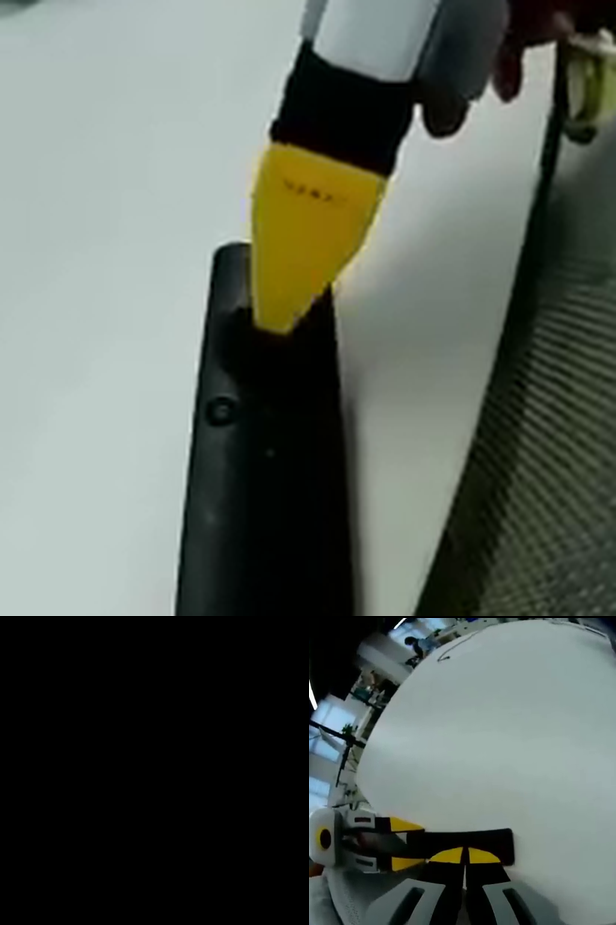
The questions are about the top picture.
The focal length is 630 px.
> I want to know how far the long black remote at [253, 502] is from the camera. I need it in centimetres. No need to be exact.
Close to 12 centimetres.
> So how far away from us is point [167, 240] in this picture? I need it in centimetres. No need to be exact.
The camera is 23 centimetres from point [167, 240].
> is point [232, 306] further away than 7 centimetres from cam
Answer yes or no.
yes
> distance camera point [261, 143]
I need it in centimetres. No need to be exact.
I'd estimate 28 centimetres.
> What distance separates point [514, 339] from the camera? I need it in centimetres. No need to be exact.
20 centimetres from the camera.
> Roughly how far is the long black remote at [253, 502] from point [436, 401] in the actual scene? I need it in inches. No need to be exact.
I'd say 3 inches.
